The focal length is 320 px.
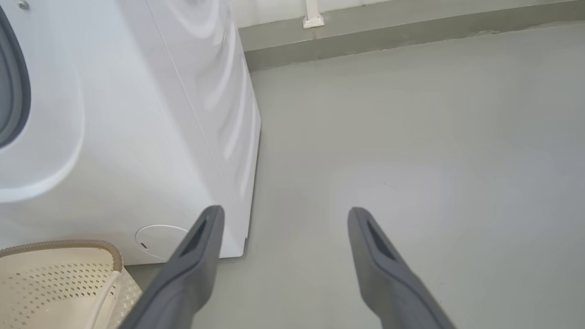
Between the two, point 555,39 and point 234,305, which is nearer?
point 234,305

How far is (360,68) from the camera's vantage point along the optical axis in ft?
2.95

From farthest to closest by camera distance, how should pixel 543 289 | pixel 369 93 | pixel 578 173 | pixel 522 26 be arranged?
pixel 522 26
pixel 369 93
pixel 578 173
pixel 543 289

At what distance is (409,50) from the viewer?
0.93m

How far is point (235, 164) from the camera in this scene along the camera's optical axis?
52.0 centimetres

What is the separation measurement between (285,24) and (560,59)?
76.5cm

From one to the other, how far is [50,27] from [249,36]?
2.708 ft

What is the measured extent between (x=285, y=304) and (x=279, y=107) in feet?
1.69

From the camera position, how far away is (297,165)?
666 millimetres

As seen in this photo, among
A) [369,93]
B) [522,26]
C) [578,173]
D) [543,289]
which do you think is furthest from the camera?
[522,26]

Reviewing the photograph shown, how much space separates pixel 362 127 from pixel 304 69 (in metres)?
0.33

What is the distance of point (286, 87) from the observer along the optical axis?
0.89 meters

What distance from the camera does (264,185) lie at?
638 millimetres

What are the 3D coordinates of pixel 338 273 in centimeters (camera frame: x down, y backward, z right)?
(16.5, -47.6, 6.8)

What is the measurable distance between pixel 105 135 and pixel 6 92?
11.5 cm

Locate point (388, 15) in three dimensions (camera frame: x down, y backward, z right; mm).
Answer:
(-466, -988, 298)

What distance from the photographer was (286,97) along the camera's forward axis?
859 millimetres

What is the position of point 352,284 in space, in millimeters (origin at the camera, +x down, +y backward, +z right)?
(175, -460, 86)

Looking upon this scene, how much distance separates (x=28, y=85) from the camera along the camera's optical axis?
0.32 metres

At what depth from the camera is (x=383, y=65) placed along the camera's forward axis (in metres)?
0.89

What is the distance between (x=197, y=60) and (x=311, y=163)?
1.108 feet

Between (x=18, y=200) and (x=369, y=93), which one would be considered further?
(x=369, y=93)

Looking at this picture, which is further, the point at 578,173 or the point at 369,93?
the point at 369,93
